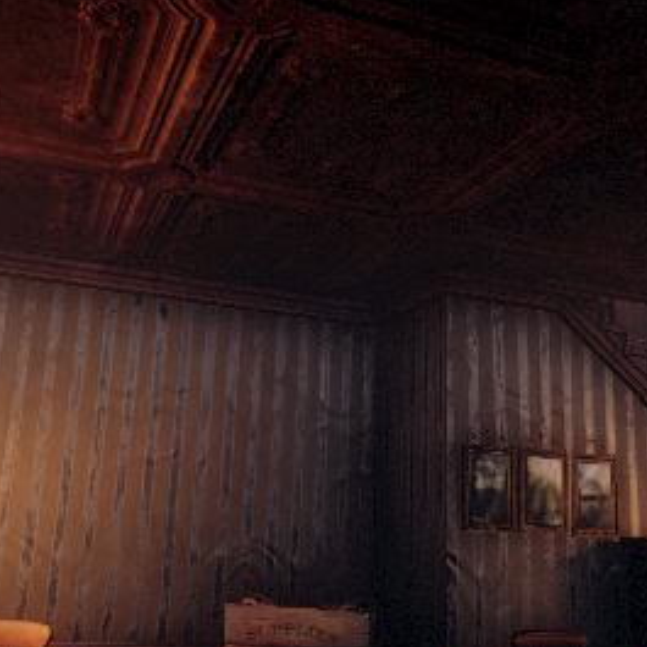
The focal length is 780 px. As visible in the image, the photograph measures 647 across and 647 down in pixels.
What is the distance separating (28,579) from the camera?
6.03 meters

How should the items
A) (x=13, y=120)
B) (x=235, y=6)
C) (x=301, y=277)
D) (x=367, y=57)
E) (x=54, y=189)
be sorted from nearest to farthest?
(x=235, y=6), (x=367, y=57), (x=13, y=120), (x=54, y=189), (x=301, y=277)

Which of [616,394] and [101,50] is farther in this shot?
[616,394]

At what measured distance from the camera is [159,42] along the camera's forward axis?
3.56m

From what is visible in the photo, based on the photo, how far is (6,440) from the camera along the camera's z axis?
619 centimetres

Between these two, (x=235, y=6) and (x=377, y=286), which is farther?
(x=377, y=286)

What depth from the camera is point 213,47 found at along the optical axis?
11.8ft

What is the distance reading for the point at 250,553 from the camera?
6.73 m

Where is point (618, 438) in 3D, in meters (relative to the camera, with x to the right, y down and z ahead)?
(2.58, 1.01, 6.89)

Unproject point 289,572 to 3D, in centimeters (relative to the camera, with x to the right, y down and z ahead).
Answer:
(-31, 219, 682)

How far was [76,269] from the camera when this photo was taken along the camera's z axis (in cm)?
665

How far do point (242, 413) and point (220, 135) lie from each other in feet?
10.5

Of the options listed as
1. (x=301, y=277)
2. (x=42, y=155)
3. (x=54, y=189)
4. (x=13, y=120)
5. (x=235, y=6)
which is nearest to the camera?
(x=235, y=6)

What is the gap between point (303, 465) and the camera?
23.3 feet

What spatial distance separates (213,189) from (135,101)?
111 cm

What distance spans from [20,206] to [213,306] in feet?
6.80

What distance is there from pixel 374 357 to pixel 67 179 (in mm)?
3581

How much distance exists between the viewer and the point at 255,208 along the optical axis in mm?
5401

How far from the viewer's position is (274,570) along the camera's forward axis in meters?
6.78

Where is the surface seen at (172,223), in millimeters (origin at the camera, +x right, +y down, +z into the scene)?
(-1119, -732, 5722)

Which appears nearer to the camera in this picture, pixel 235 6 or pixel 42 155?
pixel 235 6

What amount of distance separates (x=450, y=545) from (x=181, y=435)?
7.98ft

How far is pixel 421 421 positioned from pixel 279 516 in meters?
1.53
